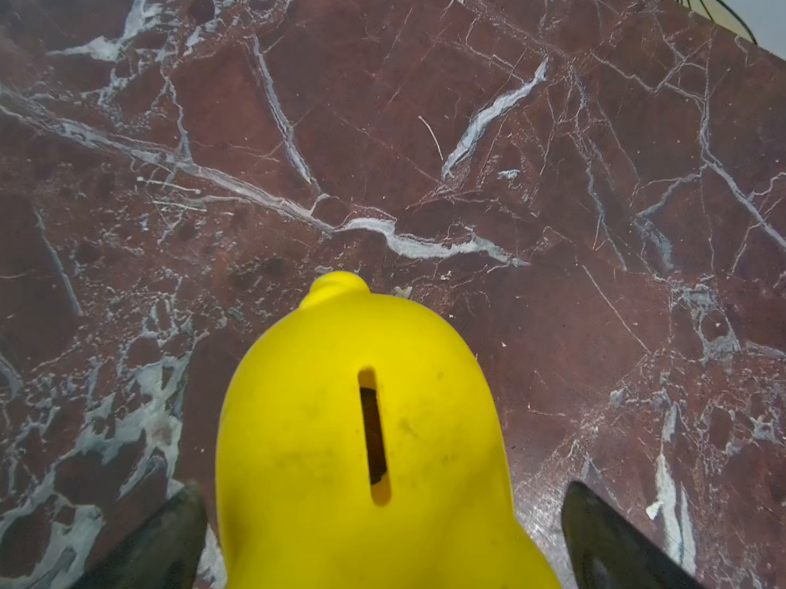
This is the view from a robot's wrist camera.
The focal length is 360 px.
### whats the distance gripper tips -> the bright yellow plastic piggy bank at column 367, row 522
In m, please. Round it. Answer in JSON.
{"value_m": 0.01}

